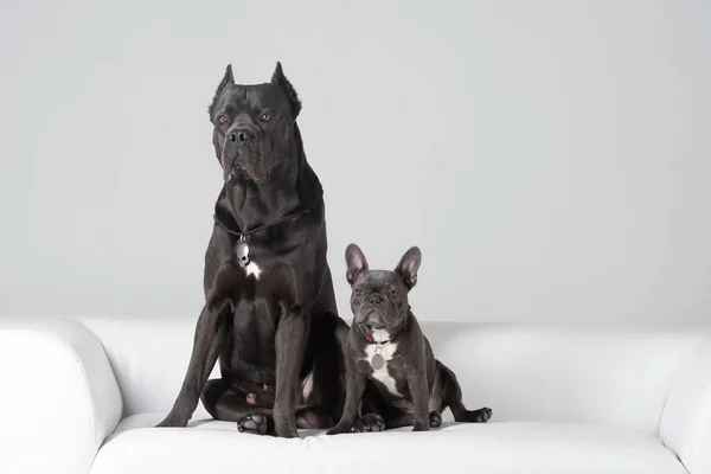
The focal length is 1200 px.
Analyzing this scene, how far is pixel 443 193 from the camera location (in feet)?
20.9

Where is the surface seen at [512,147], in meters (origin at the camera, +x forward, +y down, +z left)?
(6.39, -0.48, -0.84)

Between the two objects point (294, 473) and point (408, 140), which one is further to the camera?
point (408, 140)

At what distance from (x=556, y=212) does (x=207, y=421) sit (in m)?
2.81

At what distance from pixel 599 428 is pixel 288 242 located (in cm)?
121

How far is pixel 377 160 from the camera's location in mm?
6332

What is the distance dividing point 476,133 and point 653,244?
1.12 m

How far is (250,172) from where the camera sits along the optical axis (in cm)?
379

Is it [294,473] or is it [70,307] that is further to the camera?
[70,307]

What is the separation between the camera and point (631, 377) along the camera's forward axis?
4.37 meters

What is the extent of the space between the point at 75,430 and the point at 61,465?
0.37ft

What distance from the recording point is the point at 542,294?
637cm

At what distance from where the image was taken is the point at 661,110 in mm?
6434

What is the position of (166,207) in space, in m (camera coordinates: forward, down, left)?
(6.34, -0.15, 1.00)

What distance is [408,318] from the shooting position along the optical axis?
3938 mm

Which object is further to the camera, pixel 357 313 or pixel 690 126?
pixel 690 126

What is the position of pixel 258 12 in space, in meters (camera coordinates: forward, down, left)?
(6.51, -1.22, 0.53)

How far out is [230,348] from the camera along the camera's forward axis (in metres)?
4.22

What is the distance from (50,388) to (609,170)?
3593 mm

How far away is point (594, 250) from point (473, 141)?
2.84ft

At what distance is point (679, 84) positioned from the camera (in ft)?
21.1
